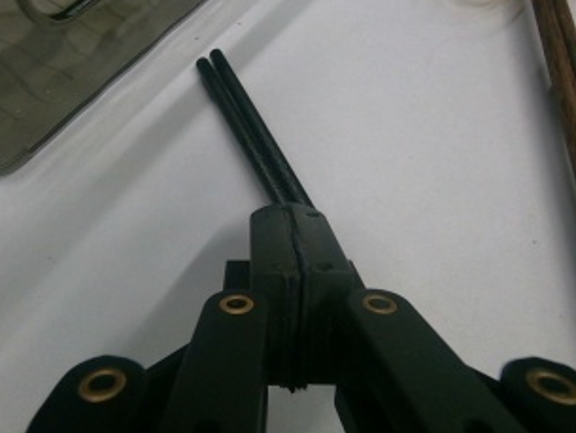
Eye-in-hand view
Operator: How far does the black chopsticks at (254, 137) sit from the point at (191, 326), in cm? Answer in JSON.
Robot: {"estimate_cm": 5.9}
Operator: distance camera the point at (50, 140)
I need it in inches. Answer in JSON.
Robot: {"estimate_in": 4.6}
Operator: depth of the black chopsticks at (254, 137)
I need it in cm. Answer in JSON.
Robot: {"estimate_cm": 12.6}
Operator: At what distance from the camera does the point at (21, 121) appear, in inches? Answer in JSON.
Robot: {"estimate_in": 4.1}
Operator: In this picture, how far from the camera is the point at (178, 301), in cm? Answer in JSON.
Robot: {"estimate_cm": 10.5}
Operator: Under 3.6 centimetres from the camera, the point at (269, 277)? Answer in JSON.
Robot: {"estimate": false}
